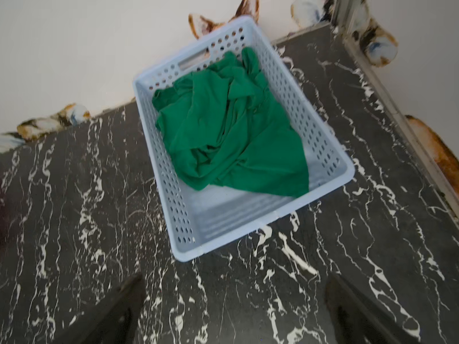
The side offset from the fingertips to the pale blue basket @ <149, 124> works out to 158 mm left.
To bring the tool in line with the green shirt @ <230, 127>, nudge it left.
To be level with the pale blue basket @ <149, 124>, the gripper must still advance 288 mm.
